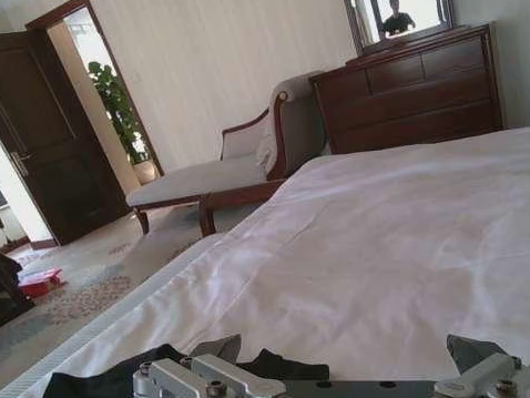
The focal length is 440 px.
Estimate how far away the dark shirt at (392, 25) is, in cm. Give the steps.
Real span ~ 19.9 cm
Edge pixels: (383, 29), (411, 18)
Span in pixels = sqrt((411 - 383)**2 + (29 - 18)**2) = 30 px
Depth = focal length * real span / span in pixels = 440 * 19.9 / 30 = 291.9 cm
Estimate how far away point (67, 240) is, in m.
4.491
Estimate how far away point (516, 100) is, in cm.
295.1
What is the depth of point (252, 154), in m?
3.656
